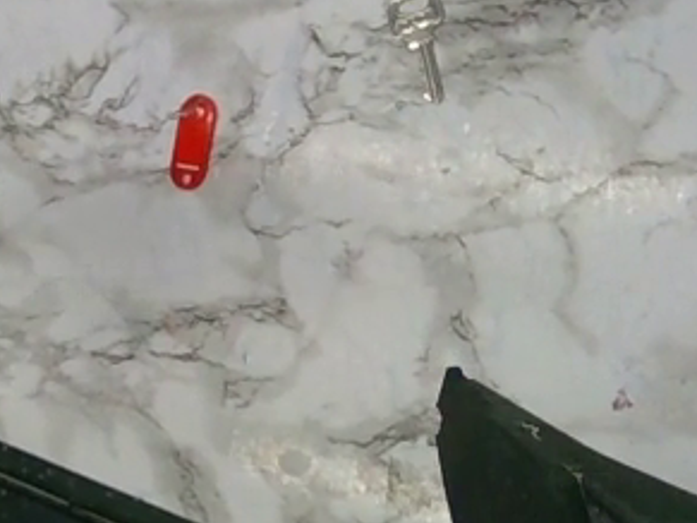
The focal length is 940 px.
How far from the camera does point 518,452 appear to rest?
0.382 ft

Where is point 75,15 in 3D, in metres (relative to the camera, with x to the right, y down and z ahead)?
(-0.156, -0.141, 0.525)

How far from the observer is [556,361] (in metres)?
0.388

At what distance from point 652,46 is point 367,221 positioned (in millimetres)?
134

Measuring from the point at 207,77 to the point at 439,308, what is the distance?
0.564 feet

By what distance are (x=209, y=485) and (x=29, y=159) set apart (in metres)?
0.221

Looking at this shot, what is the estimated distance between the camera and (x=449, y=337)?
1.341ft

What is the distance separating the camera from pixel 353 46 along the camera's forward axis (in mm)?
441

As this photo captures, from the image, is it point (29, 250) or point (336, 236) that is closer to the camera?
point (336, 236)

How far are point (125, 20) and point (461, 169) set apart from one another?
0.705ft

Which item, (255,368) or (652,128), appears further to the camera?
(255,368)

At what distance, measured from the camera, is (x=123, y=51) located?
50.6 centimetres

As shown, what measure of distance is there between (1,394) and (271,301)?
0.195 meters

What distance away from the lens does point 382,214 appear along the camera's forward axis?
427 mm

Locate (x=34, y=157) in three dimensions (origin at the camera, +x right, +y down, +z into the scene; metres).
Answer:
(-0.184, -0.061, 0.533)

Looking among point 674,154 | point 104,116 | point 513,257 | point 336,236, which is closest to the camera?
point 674,154

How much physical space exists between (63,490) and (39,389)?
0.058 m

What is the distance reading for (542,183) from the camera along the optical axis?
1.300ft

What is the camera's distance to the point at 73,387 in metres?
0.506

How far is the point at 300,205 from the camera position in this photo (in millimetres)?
448

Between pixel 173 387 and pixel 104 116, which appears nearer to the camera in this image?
pixel 173 387

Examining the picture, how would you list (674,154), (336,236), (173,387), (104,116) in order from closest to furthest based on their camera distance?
(674,154) < (336,236) < (173,387) < (104,116)

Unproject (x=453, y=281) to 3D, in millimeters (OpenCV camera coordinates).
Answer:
(43, 9, 410)
